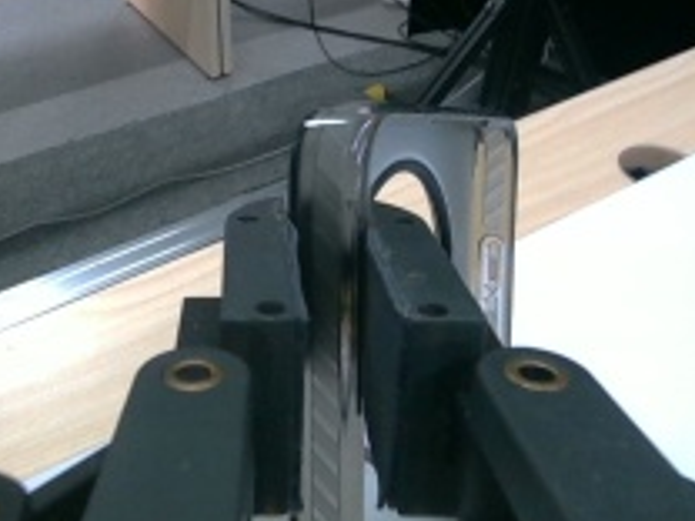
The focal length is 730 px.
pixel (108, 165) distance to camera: 59.2 inches.
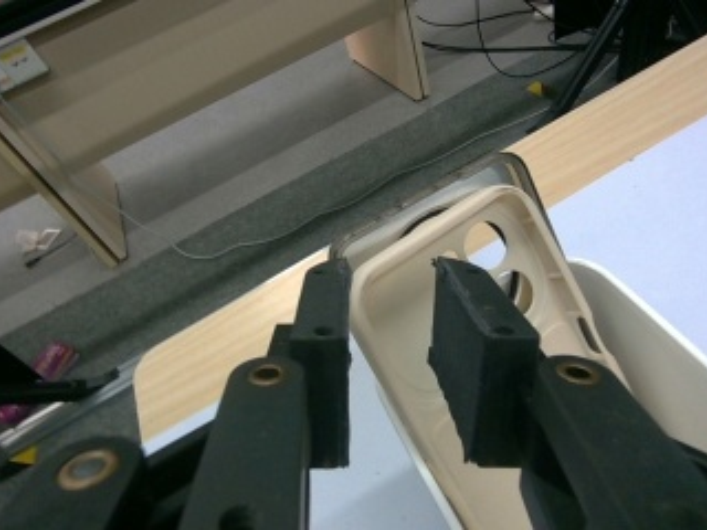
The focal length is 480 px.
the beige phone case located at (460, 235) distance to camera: 6.5 inches.
